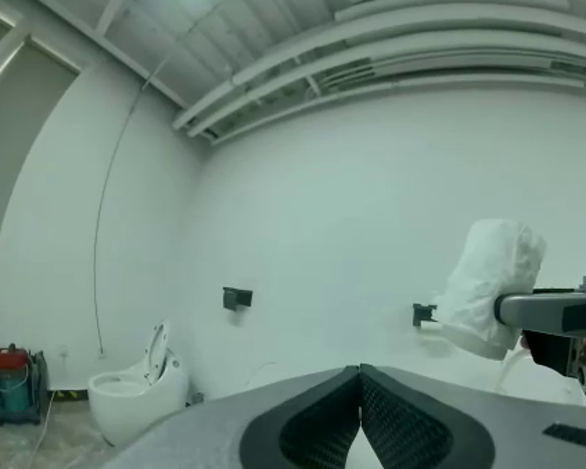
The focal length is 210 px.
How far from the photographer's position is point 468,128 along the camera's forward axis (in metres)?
0.867

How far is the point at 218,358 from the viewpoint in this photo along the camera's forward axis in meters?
1.347

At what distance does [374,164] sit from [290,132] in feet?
2.818

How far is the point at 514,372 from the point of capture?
403 millimetres

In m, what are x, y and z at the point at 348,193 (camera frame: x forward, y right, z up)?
(1.160, 0.306, 0.238)

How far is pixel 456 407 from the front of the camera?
43 mm

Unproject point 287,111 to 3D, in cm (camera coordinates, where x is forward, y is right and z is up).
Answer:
(167.0, -8.2, 101.2)

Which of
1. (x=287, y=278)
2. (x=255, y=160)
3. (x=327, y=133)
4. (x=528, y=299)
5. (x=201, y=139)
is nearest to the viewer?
(x=528, y=299)

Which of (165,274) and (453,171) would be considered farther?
(165,274)

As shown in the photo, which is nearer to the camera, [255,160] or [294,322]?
[294,322]

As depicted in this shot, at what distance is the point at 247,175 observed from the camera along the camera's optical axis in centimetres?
180.2

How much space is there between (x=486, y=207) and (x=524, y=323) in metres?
0.974

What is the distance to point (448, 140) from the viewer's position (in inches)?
36.15

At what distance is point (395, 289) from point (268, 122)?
185.8 cm

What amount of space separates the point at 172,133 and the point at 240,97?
91.5 cm

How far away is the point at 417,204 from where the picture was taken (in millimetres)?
906

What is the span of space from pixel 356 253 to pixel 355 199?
315mm

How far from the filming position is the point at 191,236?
202.1cm

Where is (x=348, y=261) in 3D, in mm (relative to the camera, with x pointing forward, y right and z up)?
(1019, 275, -135)

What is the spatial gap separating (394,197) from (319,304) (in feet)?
2.236

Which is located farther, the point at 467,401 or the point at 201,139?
the point at 201,139

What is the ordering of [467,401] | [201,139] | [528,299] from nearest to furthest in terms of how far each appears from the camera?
1. [467,401]
2. [528,299]
3. [201,139]

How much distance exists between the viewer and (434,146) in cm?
95.6
